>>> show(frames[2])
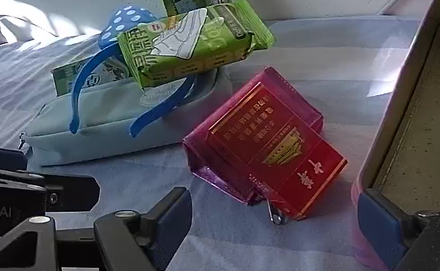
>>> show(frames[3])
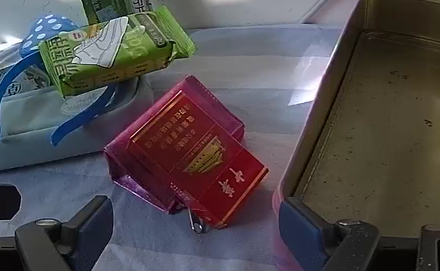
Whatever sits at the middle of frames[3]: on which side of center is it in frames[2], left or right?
Right.
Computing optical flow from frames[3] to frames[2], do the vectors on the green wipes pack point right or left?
Right.
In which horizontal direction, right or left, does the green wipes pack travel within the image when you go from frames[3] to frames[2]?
Right.
